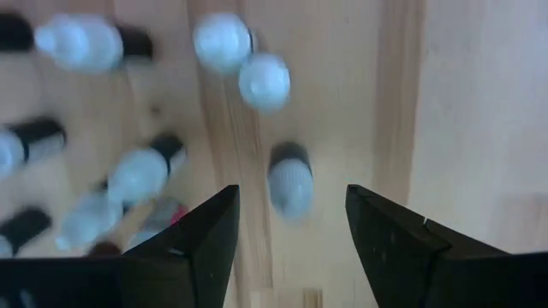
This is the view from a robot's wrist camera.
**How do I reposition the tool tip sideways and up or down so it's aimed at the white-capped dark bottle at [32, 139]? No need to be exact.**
12 centimeters to the left, 2 centimeters up

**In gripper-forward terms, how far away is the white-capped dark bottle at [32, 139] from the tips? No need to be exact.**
2 centimeters

